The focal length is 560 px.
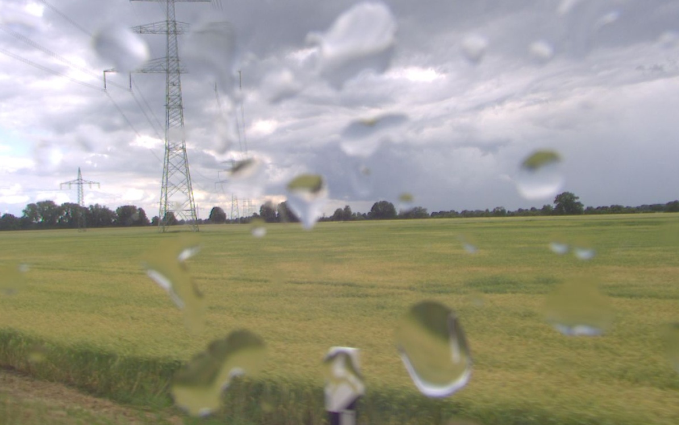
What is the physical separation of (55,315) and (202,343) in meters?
5.83

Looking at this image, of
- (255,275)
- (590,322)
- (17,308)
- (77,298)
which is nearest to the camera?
(590,322)

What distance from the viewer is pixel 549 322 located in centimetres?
1198

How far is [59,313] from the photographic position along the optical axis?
13.8 meters

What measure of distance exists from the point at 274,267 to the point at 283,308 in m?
16.1

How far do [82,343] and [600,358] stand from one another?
27.8 feet

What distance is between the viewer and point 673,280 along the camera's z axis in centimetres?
2076

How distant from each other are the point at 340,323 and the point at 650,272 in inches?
668

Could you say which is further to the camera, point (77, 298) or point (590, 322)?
point (77, 298)

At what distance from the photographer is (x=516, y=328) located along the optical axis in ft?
37.2

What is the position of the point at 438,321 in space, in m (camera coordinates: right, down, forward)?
(2.16, 2.31, 12.23)

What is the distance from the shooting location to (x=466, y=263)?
3026cm

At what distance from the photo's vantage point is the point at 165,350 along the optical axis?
28.4 feet

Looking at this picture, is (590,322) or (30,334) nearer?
(30,334)

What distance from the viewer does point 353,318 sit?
41.5 feet

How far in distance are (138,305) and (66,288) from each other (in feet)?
19.8

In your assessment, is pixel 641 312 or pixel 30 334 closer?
pixel 30 334

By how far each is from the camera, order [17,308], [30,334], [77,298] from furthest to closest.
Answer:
[77,298] → [17,308] → [30,334]

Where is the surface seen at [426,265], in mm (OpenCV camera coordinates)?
(4427, 2659, 28714)

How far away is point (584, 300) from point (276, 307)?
333 inches

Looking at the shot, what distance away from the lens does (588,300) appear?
15.4m

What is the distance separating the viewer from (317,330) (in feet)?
36.8

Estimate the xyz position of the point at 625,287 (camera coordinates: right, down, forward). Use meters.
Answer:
(9.35, 2.36, 18.61)
